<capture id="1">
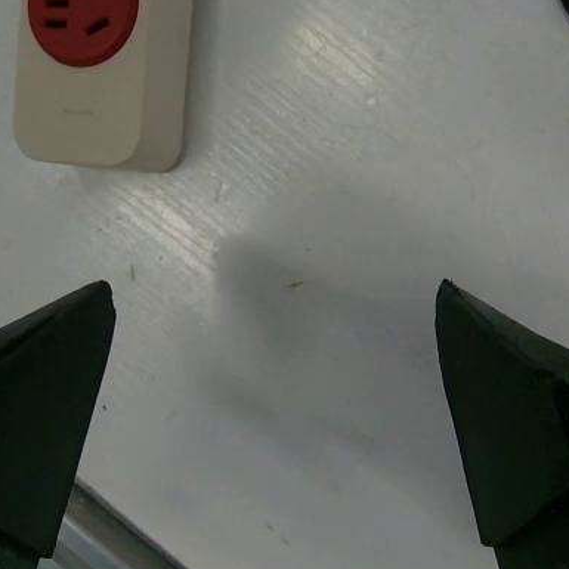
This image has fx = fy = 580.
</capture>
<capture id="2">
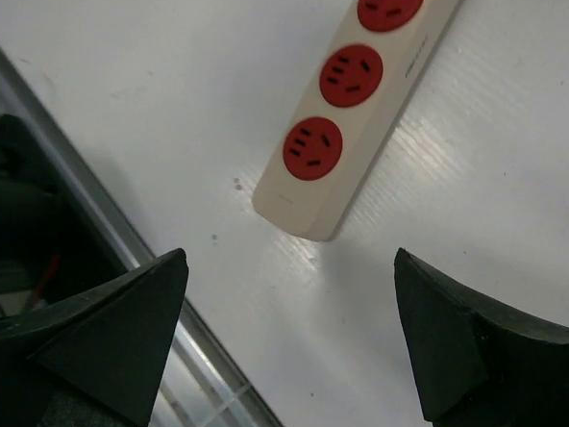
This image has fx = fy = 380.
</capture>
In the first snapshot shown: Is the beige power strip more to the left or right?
left
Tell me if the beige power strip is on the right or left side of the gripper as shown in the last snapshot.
right
